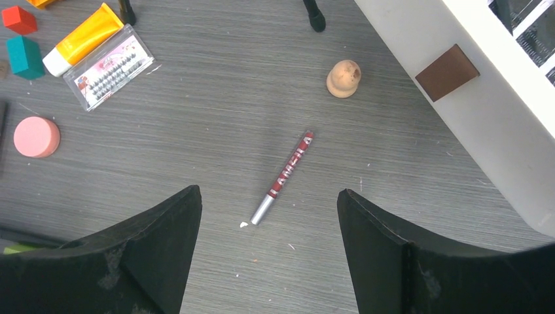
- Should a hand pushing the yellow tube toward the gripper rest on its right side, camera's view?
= no
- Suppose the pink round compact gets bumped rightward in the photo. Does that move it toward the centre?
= yes
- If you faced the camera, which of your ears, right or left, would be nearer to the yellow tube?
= right
